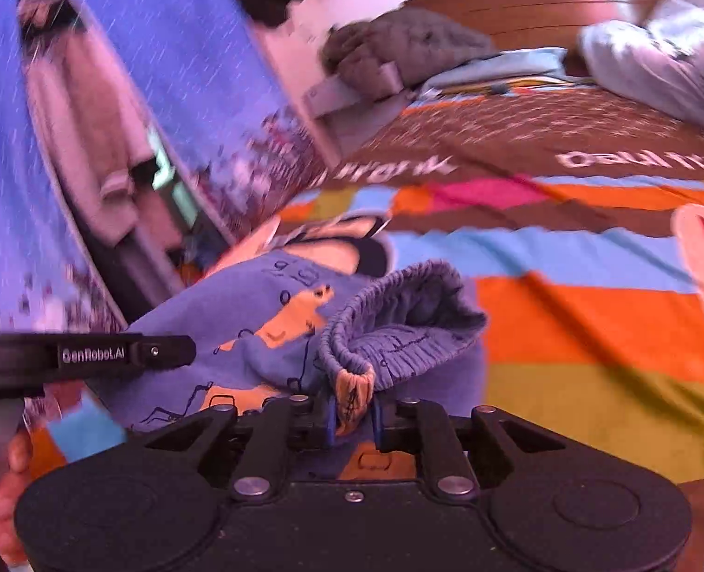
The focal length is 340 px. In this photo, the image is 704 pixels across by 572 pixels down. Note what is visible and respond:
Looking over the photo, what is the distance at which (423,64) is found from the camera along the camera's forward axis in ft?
3.813

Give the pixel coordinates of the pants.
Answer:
(276, 316)

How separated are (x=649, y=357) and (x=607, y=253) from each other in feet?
0.392

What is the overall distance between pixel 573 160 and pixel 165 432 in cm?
54.4

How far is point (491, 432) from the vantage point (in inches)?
2.91

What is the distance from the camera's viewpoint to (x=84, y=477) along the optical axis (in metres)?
0.044

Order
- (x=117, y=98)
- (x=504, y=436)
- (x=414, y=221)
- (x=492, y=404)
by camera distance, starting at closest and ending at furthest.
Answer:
(x=504, y=436) → (x=492, y=404) → (x=414, y=221) → (x=117, y=98)

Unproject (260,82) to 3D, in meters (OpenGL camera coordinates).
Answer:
(-0.314, 0.699, -1.018)

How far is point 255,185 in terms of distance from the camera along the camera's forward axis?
3.307ft

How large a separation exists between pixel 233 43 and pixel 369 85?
54.0cm

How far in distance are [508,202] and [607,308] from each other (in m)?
0.199

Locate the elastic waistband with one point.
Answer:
(397, 307)

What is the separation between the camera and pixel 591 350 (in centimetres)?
16.8

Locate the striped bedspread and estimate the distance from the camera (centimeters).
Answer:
[582,316], 18.8 centimeters

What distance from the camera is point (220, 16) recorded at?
0.873m

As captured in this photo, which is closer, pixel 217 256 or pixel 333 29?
pixel 217 256

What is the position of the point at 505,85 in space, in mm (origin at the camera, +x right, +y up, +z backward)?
(576, 771, -1069)

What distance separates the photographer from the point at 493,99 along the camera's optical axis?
0.983 m

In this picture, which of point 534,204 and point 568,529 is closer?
point 568,529

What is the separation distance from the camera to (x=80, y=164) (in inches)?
23.62
